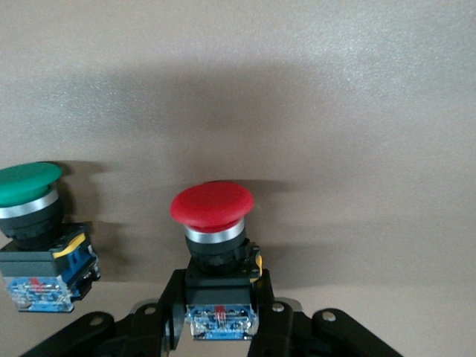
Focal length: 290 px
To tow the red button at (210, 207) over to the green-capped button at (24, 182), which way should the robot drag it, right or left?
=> left
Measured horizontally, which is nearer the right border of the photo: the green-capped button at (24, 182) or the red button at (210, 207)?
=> the red button
